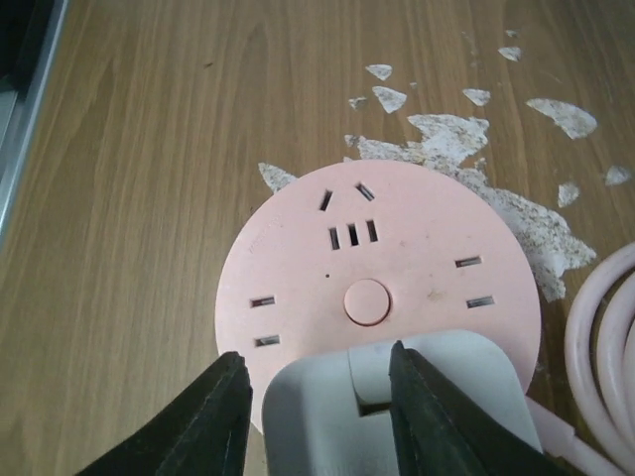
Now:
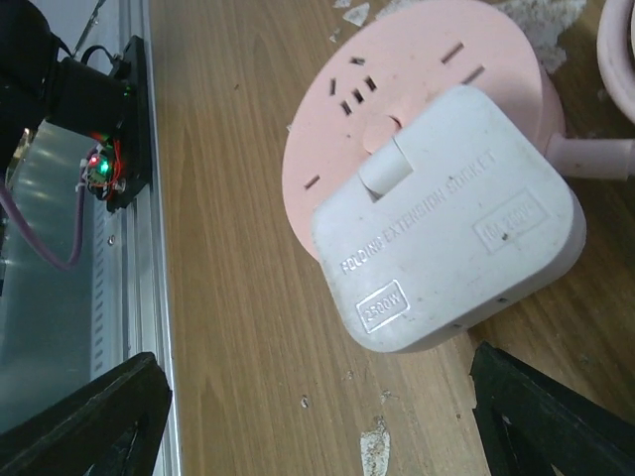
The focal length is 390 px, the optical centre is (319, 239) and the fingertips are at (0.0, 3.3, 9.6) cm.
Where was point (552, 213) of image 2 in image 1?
out of view
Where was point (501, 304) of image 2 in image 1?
out of view
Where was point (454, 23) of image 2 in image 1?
[479, 232]
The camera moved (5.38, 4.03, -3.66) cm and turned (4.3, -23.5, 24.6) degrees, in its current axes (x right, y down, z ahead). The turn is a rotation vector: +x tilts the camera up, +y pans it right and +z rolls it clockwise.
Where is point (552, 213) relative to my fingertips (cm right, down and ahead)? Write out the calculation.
Same point in image 1: out of view, so can't triangulate
Depth by eye ≈ 8.0 cm
Right of the camera = (x − centre x) × depth ÷ focal length = (552 − 319) × 8.0 ÷ 390 = 4.8 cm
Down from the camera = (y − centre y) × depth ÷ focal length = (213 − 239) × 8.0 ÷ 390 = -0.5 cm
Offset = (right, down, depth) − fingertips = (4.8, -0.5, 8.0) − (0.0, 3.3, 9.6) = (4.8, -3.8, -1.6) cm
Between the fingers? no
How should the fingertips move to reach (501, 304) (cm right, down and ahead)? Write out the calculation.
Same point in image 1: out of view, so can't triangulate
Depth by eye ≈ 9.0 cm
Right of the camera = (x − centre x) × depth ÷ focal length = (501 − 319) × 9.0 ÷ 390 = 4.2 cm
Down from the camera = (y − centre y) × depth ÷ focal length = (304 − 239) × 9.0 ÷ 390 = 1.5 cm
Offset = (right, down, depth) − fingertips = (4.2, 1.5, 9.0) − (0.0, 3.3, 9.6) = (4.2, -1.8, -0.6) cm
Between the fingers? maybe
